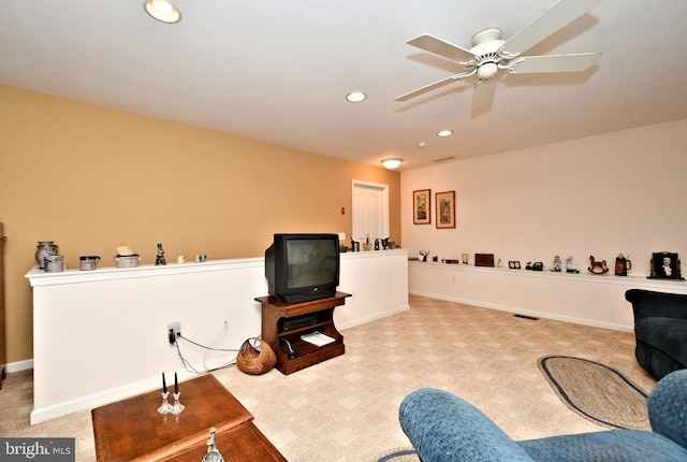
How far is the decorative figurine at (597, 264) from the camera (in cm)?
392.0
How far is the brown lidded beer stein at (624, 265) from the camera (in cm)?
371.3
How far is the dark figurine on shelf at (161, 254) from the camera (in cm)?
257.6
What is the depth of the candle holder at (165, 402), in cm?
141.0
